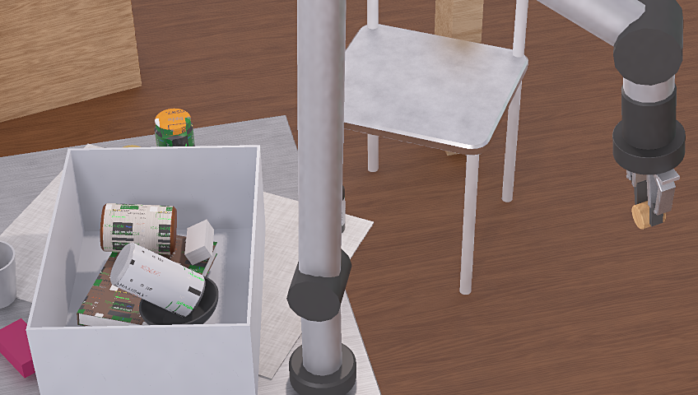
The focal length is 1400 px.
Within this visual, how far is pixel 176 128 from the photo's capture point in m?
2.281

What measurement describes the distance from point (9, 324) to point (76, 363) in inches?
8.72

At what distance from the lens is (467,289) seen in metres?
3.423

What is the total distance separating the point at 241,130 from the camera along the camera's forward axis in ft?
8.202

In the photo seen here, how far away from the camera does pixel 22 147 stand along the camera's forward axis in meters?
3.918

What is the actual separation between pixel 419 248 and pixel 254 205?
154.1cm

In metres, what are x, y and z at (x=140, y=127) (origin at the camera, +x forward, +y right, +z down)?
(3.986, -0.596, -0.201)

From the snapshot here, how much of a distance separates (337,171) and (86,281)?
604mm

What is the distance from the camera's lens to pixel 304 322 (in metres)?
1.934

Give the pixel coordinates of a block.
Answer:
[17, 347]

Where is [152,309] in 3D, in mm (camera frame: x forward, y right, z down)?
(2022, -284, 162)

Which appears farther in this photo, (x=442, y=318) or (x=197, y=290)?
(x=442, y=318)

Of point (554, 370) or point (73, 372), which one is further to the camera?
point (554, 370)

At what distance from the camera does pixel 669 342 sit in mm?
3298

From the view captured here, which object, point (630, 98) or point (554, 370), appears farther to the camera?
point (554, 370)

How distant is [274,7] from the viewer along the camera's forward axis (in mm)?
4476

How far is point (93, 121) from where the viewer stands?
401.1 centimetres

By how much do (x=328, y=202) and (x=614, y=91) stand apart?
2.463 m
